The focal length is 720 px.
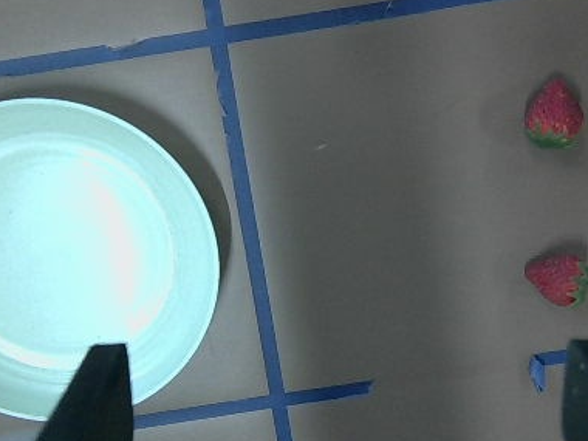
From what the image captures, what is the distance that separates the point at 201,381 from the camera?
469 mm

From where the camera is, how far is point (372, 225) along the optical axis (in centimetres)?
44.1

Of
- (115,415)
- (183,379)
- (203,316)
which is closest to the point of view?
(115,415)

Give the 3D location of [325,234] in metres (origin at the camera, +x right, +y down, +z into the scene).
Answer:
(0.019, 0.008, 0.442)

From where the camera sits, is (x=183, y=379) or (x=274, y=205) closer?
(x=274, y=205)

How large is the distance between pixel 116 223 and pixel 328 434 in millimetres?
196

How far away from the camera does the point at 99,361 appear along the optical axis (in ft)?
0.443

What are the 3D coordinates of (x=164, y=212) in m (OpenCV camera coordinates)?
(-0.076, -0.005, 0.424)

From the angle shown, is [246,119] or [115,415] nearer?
[115,415]

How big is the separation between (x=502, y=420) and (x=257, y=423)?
16.2 cm

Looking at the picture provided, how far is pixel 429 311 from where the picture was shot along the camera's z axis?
1.510ft

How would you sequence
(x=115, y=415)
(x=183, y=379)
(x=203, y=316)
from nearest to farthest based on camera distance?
(x=115, y=415) → (x=203, y=316) → (x=183, y=379)

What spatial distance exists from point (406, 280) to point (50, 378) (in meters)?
0.229

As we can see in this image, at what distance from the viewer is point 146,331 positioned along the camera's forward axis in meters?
0.447

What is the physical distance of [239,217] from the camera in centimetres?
43.6

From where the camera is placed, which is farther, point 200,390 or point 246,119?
point 200,390

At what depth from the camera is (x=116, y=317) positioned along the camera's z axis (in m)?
0.447

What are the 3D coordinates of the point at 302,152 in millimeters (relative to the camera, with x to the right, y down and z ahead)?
(5, -40, 426)

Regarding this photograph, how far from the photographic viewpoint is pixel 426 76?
1.360 ft

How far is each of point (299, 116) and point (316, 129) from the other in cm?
1.2

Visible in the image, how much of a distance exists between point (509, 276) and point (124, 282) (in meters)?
0.238

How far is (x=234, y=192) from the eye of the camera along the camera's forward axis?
0.432 m

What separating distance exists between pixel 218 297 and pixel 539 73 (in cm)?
23.4
